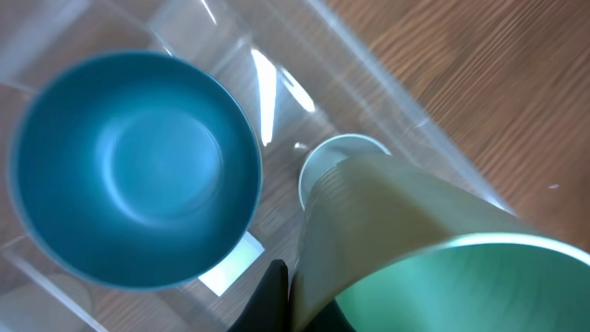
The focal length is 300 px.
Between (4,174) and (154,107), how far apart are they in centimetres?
18.1

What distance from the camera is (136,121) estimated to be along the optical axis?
0.263 meters

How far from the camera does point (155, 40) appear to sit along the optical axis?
293mm

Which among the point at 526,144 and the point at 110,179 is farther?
the point at 526,144

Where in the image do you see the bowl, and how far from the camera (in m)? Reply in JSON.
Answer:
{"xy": [137, 170], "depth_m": 0.268}

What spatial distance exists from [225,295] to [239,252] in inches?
1.96

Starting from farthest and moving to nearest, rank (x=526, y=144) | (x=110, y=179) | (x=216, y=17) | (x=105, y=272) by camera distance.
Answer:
(x=526, y=144) > (x=216, y=17) > (x=110, y=179) > (x=105, y=272)

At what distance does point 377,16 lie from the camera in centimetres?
30.8

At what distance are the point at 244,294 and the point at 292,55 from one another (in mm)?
255

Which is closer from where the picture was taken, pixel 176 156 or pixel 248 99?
pixel 176 156

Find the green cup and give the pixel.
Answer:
(425,254)

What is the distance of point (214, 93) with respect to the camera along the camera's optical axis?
227 mm

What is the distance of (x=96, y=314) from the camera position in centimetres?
31.5

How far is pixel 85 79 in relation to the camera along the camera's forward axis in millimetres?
217

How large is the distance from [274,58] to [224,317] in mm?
278

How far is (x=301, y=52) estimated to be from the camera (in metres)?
0.306

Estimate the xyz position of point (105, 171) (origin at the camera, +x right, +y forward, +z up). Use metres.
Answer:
(-0.163, 0.259, -0.005)

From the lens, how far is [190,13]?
0.959 feet

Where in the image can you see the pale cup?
(334, 158)

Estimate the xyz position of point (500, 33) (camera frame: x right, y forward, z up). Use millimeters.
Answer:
(219, 317, 142)
